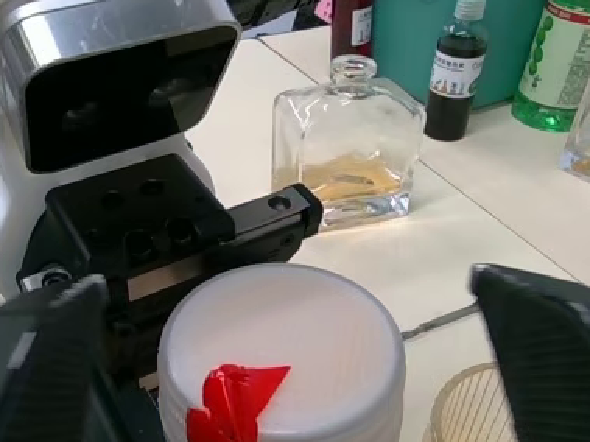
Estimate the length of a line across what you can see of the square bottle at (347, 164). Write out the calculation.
Actual size ≈ 11.7 cm
Edge pixels: (345, 228), (351, 55)
Apparent size = √((351 − 345)² + (228 − 55)²) = 173 px
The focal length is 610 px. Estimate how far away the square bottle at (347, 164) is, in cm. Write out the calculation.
Distance from the camera = focal length × actual size ÷ apparent size = 610 × 11.7 ÷ 173 = 41.3 cm
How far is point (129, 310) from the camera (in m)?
0.131
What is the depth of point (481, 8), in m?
0.467
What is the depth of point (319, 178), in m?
0.414
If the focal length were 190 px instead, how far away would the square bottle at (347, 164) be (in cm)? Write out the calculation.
Distance from the camera = focal length × actual size ÷ apparent size = 190 × 11.7 ÷ 173 = 12.8 cm
